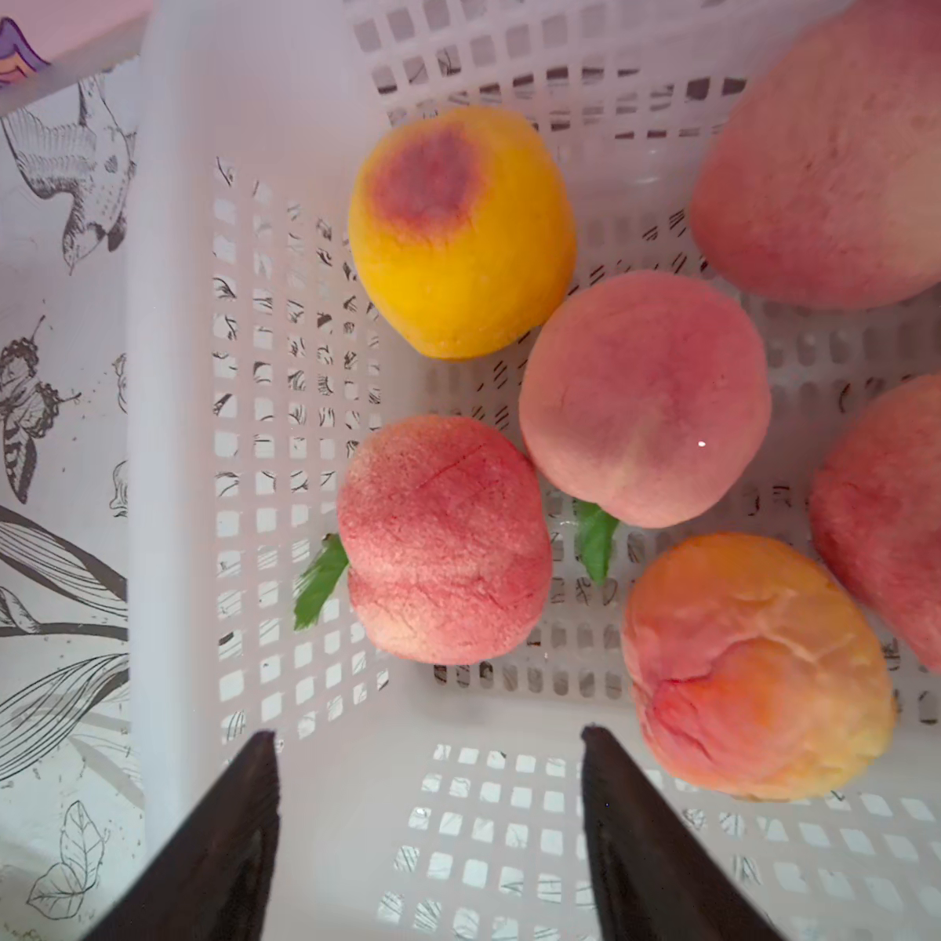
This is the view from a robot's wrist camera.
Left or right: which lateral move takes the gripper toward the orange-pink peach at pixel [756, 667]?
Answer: right
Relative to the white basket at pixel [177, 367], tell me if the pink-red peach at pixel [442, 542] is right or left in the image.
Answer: right
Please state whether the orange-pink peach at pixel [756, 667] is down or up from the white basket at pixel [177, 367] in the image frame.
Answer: down
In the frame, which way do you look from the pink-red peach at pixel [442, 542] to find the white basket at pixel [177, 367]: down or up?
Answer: up
